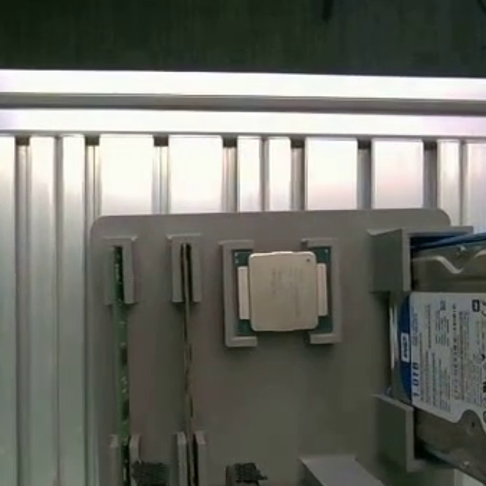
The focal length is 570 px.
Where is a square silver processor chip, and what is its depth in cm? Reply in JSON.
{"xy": [282, 278], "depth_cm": 31.0}
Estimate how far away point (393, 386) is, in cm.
31.9
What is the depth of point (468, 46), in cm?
120.5
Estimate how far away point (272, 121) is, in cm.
33.0
